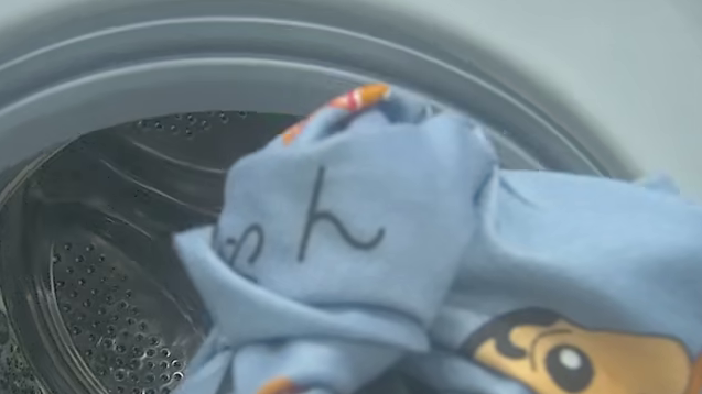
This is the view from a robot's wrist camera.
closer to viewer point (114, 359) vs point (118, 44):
point (118, 44)
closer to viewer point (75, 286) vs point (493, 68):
point (493, 68)
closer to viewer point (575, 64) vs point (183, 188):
point (575, 64)
